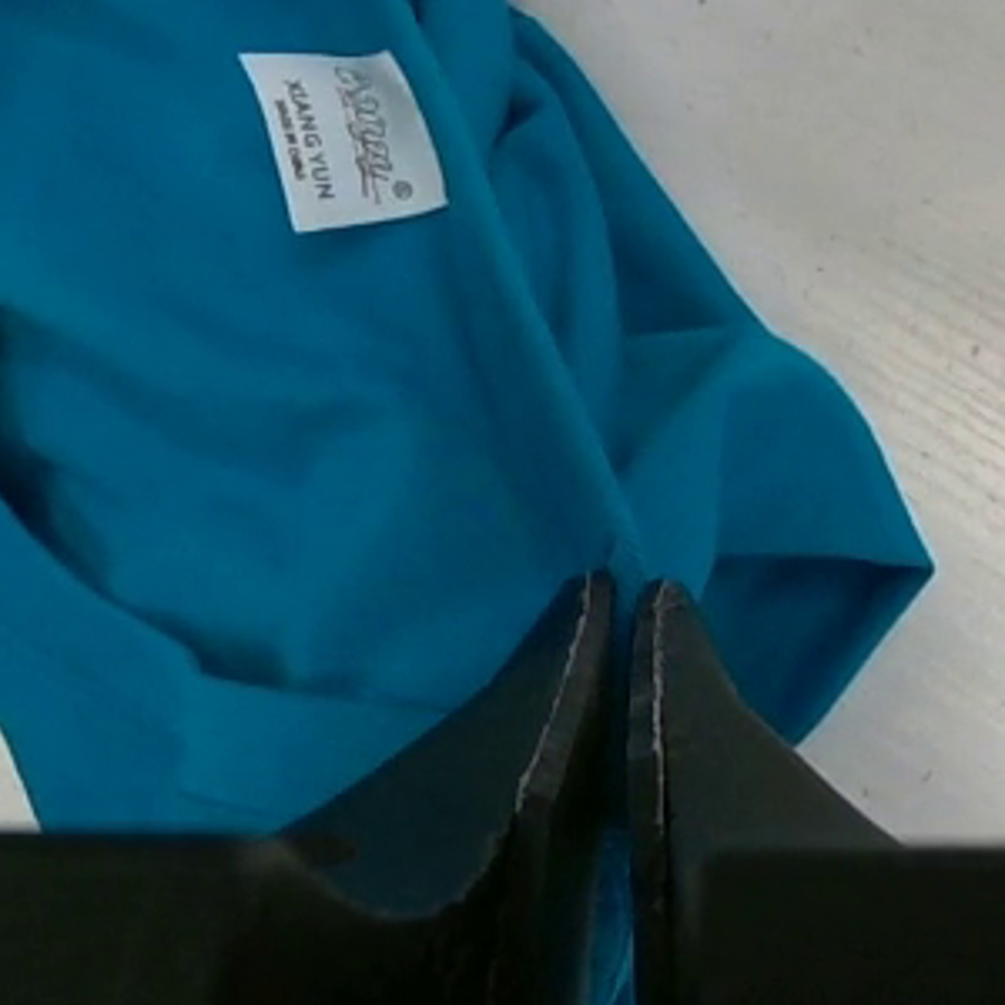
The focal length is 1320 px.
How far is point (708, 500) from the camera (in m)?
0.189
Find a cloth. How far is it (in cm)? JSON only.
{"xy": [232, 487], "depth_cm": 19.2}
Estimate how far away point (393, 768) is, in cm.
9.0
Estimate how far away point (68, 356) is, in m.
0.200
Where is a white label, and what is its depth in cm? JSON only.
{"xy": [343, 118], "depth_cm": 18.6}
